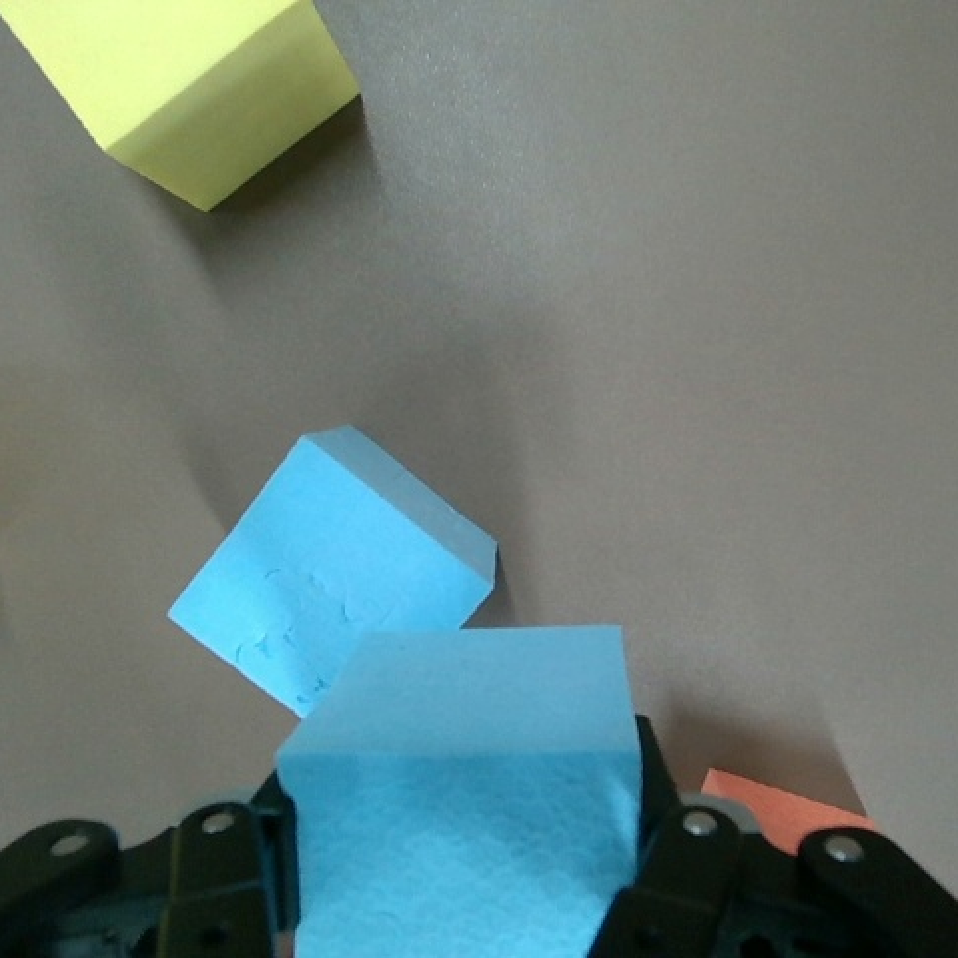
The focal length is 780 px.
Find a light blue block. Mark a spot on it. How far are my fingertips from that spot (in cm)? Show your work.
Where the fingertips would meet: at (480, 779), depth ≈ 16.4 cm
Light blue block: at (464, 779), depth ≈ 11.8 cm
Ahead = object depth − fingertip depth = 11.8 − 16.4 = -4.6 cm
Right of the fingertips ≈ 0.0 cm
Down from the fingertips ≈ -1.8 cm
Total distance = √(ahead² + right² + down²) = √((-4.6)² + 0.0² + (-1.8)²) = 4.9 cm
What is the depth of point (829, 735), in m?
0.264
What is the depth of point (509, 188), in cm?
24.2
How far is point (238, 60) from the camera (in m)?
0.186
